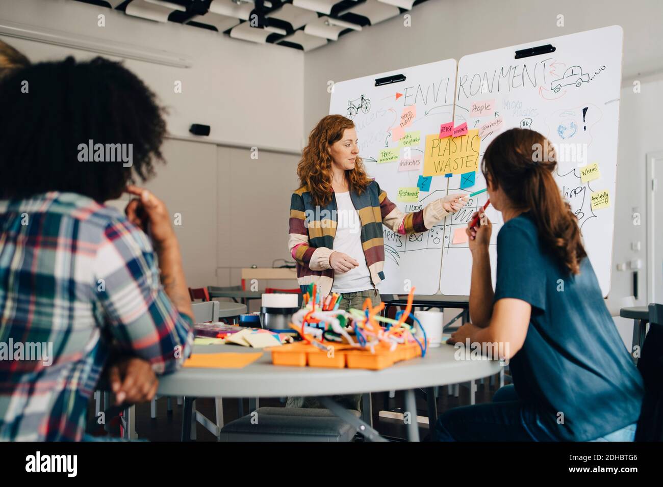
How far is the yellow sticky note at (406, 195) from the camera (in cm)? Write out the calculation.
Edges: (397, 194), (418, 194)
Actual size ≈ 12.1 cm
Apparent size = 418 − 397 = 21 px
Focal length ≈ 590 px
Depth = focal length × actual size ÷ apparent size = 590 × 12.1 ÷ 21 = 340.0 cm
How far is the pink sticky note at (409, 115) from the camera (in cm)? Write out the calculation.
Edges: (410, 105), (406, 126)
Actual size ≈ 12.1 cm
Apparent size = √((410 − 406)² + (126 − 105)²) = 21 px
Depth = focal length × actual size ÷ apparent size = 590 × 12.1 ÷ 21 = 340.0 cm
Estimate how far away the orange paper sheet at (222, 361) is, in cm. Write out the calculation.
Edges: (184, 361), (258, 359)
Actual size ≈ 16.2 cm
Apparent size = √((258 − 184)² + (361 − 359)²) = 74 px
Depth = focal length × actual size ÷ apparent size = 590 × 16.2 ÷ 74 = 129.2 cm
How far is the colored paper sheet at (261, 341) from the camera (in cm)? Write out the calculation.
Edges: (246, 340), (280, 340)
Actual size ≈ 9.0 cm
Apparent size = 280 − 246 = 34 px
Depth = focal length × actual size ÷ apparent size = 590 × 9.0 ÷ 34 = 156.2 cm
